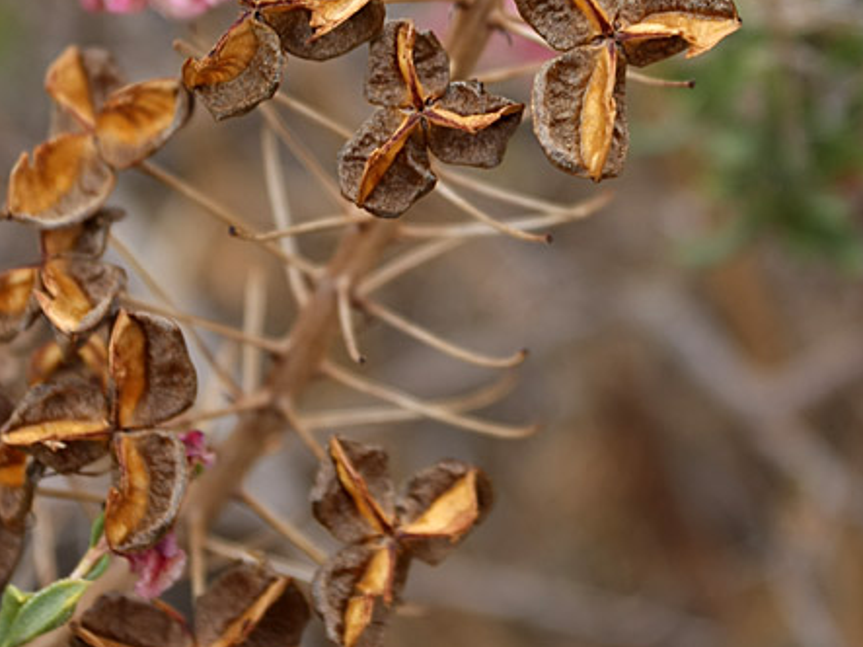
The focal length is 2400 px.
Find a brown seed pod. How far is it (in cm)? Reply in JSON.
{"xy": [384, 536], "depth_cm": 21.3}
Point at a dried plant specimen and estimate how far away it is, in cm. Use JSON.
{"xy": [604, 38], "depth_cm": 20.1}
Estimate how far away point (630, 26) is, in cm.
20.2
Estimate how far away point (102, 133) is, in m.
0.23
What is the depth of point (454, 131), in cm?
20.2
